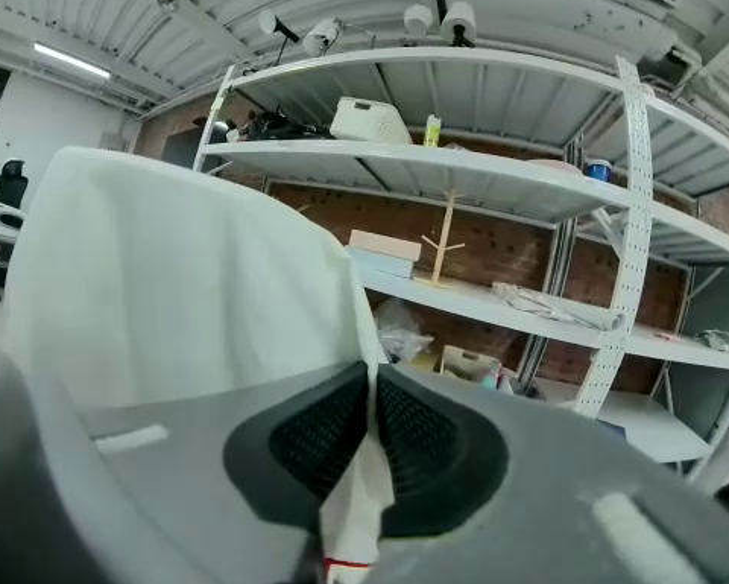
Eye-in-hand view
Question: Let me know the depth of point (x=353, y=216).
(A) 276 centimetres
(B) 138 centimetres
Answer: B

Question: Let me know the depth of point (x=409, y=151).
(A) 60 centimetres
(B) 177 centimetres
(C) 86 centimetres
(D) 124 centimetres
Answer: A

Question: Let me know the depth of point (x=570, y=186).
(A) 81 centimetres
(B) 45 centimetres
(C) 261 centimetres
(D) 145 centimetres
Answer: B

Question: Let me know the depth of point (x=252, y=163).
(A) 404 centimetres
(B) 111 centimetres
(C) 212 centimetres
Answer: B

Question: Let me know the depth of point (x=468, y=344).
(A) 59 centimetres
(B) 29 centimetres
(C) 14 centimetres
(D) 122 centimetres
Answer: D

